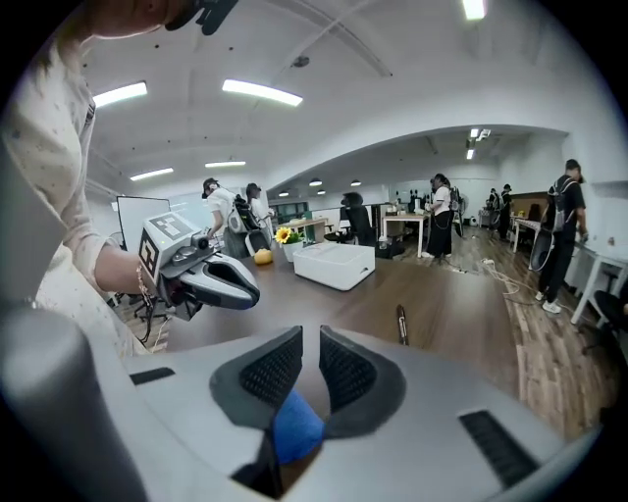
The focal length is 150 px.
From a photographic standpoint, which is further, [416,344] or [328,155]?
[328,155]

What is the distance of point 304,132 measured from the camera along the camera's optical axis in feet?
9.940

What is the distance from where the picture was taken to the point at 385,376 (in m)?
0.049

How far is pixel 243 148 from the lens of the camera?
13.189 feet

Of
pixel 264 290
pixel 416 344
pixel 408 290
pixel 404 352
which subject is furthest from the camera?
pixel 264 290

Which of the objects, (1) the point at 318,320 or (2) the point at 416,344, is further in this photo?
(1) the point at 318,320

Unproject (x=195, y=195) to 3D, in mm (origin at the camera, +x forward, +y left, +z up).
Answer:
(3864, 3807, 1937)

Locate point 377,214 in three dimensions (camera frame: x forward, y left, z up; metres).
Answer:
(2.638, -1.213, 0.783)

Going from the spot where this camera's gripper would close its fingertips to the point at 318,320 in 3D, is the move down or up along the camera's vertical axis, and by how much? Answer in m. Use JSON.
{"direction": "down", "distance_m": 0.096}

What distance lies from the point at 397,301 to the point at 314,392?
0.286m

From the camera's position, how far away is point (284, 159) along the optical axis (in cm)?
393.2

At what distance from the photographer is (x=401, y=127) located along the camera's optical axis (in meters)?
1.706

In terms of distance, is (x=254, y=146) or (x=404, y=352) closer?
(x=404, y=352)

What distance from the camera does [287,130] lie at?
3.351 meters

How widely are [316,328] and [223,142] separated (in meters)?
5.268

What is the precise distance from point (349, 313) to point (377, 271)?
10.12 inches

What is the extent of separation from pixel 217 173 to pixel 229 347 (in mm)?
5710

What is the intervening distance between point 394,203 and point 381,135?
4.644 ft

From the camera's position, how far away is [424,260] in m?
2.239

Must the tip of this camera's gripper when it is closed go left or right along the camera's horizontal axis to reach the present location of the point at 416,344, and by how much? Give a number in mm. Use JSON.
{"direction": "right", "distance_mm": 191}

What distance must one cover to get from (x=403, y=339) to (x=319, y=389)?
166mm

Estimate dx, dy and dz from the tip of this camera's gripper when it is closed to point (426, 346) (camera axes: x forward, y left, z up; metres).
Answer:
(0.092, -0.206, -0.108)

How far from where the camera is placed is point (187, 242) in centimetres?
17.8

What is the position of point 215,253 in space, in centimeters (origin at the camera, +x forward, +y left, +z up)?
(22.5, 16.6, 0.3)

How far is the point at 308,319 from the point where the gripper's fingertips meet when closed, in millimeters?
243

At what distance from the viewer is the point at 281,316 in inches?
13.75

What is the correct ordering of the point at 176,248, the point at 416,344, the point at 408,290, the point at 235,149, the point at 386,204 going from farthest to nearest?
the point at 235,149, the point at 386,204, the point at 408,290, the point at 416,344, the point at 176,248
